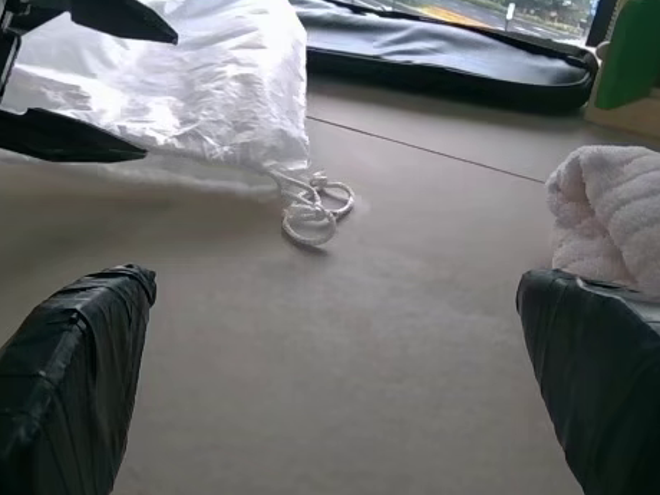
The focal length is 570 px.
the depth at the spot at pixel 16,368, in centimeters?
6.1
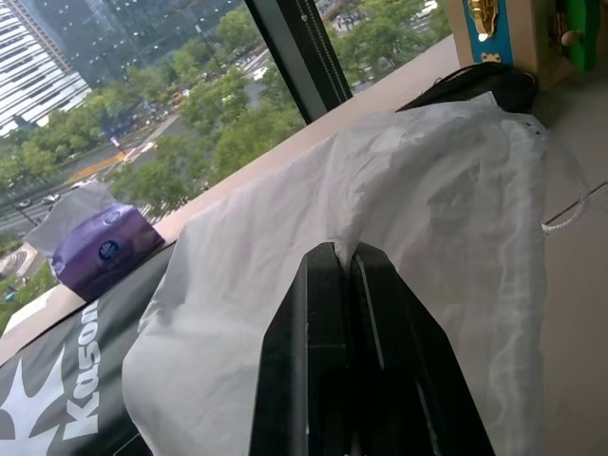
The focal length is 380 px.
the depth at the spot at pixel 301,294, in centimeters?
7.2
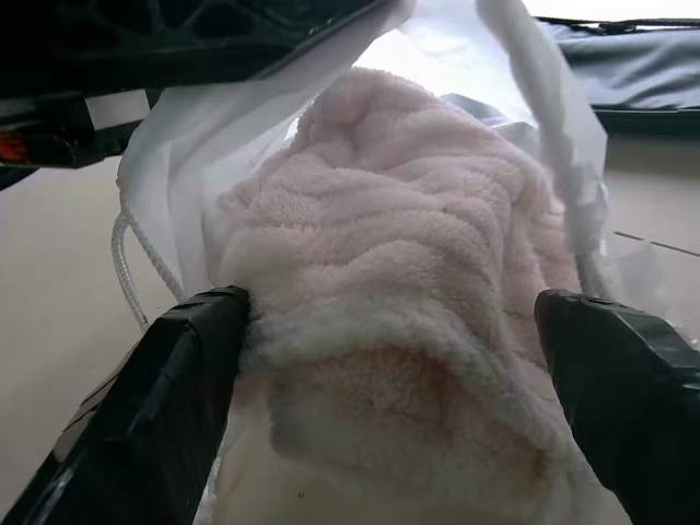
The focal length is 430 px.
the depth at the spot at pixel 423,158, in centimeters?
11.5
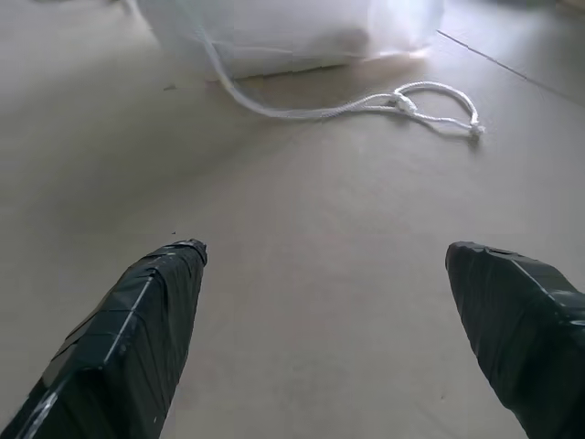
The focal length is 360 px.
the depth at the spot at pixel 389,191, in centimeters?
18.7
